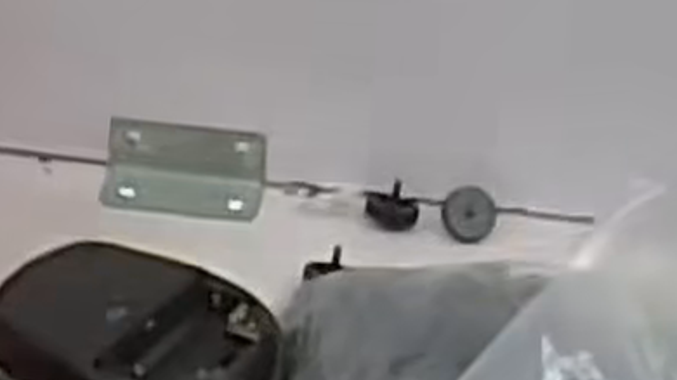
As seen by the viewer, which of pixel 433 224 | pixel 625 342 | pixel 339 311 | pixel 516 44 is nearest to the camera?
pixel 625 342

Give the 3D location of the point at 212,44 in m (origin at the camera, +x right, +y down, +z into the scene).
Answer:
(-0.064, -0.075, 0.683)

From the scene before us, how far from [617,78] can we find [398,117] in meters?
0.112

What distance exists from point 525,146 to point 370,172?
7.9cm

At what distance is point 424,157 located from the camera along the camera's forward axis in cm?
67.5

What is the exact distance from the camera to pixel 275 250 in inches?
19.45

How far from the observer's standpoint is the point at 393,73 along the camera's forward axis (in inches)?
27.10

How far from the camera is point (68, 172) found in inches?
20.20

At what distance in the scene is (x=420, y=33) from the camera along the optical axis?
69.1cm

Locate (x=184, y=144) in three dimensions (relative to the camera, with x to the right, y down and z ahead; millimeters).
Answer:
(-59, -17, 515)

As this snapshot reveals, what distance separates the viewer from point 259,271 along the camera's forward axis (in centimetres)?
48.7

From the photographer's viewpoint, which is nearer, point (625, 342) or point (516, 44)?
point (625, 342)

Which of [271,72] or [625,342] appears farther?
[271,72]

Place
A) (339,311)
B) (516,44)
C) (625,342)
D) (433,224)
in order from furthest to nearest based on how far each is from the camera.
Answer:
(516,44) > (433,224) > (339,311) > (625,342)

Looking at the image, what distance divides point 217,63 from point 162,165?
0.178 metres

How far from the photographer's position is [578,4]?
66.8cm

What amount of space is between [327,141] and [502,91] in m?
0.093

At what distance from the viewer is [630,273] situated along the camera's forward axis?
0.385 m

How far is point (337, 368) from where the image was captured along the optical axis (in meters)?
0.380

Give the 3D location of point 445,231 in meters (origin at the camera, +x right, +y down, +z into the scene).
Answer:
(0.040, 0.016, 0.499)

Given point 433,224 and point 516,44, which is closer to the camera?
point 433,224

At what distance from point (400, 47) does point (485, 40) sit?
0.044 m

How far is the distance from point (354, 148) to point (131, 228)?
20.5cm
